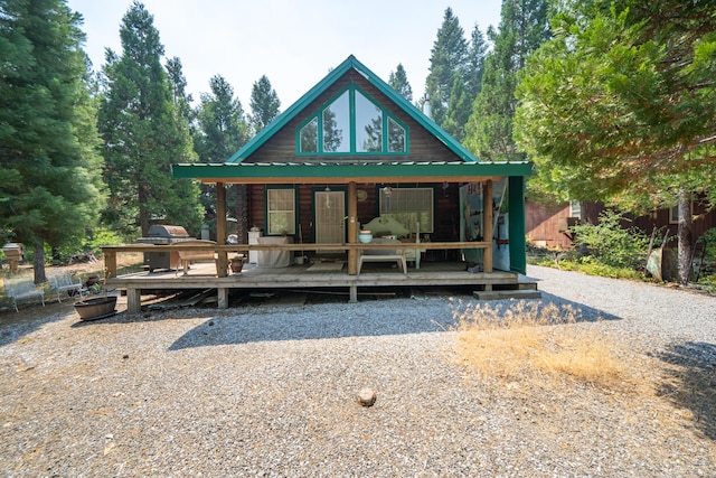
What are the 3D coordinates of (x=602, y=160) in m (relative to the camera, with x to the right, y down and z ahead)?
(2.68, -0.86, 3.26)

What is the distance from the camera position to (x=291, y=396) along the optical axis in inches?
119

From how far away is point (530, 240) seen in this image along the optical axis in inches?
762

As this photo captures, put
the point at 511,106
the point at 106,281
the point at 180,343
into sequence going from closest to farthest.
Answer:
the point at 180,343
the point at 106,281
the point at 511,106

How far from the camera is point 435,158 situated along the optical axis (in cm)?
959

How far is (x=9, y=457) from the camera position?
239cm

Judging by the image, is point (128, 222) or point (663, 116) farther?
point (128, 222)

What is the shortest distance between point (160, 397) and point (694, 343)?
23.0ft

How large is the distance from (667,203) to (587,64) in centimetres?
900

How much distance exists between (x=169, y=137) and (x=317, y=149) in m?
14.1

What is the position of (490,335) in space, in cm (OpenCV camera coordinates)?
(196, 142, 440)

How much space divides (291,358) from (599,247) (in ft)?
39.7

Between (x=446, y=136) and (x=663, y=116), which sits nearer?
(x=663, y=116)

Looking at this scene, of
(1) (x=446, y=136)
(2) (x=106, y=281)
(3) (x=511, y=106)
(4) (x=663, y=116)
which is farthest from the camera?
(3) (x=511, y=106)

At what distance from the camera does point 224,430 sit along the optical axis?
2568 mm

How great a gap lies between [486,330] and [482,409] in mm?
2014

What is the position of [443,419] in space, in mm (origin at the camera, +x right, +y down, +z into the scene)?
(760, 1599, 2643)

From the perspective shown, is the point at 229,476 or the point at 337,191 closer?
the point at 229,476

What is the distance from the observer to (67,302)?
8.25 meters

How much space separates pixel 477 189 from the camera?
8172 millimetres

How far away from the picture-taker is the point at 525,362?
363 centimetres

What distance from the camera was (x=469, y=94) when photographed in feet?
127

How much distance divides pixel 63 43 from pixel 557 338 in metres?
17.0
